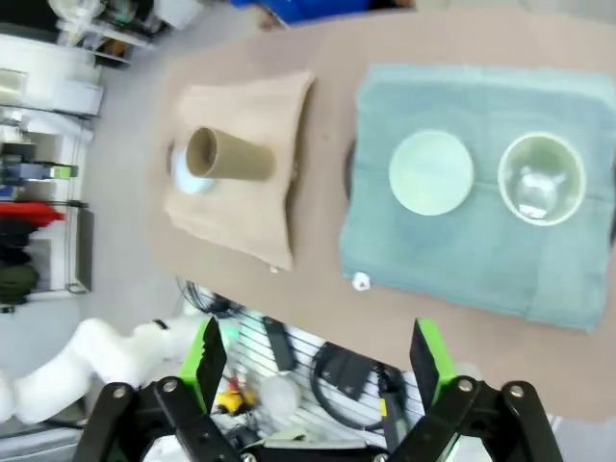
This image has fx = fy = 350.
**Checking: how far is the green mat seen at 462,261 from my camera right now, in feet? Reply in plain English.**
The green mat seen at 462,261 appears at a camera distance of 1.5 feet.

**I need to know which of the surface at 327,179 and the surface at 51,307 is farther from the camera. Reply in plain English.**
Between the surface at 327,179 and the surface at 51,307, the greater distance from the camera belongs to the surface at 51,307.

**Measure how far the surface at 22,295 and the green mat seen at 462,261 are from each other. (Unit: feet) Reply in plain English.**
The distance from the surface at 22,295 to the green mat seen at 462,261 is 13.4 feet.

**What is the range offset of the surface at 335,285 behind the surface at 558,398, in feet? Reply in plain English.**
Relative to the surface at 558,398, the surface at 335,285 is further back by 0.7 feet.

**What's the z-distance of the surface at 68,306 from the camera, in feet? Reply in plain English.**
The distance from the camera to the surface at 68,306 is 11.2 feet.

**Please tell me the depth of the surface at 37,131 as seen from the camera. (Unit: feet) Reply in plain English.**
The camera sees the surface at 37,131 at a depth of 9.2 feet.

